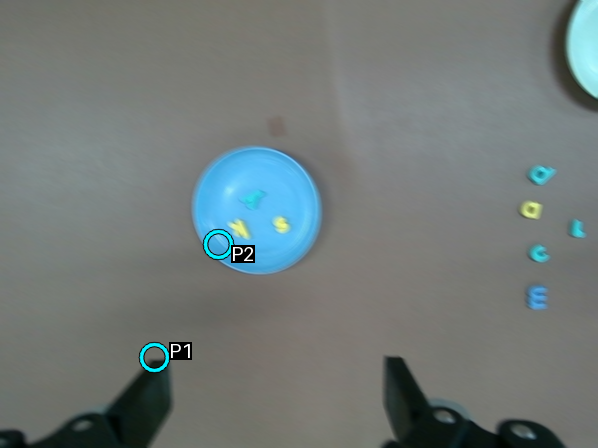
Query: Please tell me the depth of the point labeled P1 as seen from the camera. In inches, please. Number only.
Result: 24.9
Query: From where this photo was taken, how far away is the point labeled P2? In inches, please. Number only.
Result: 23.0
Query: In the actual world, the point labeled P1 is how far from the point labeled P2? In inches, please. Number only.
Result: 9.5
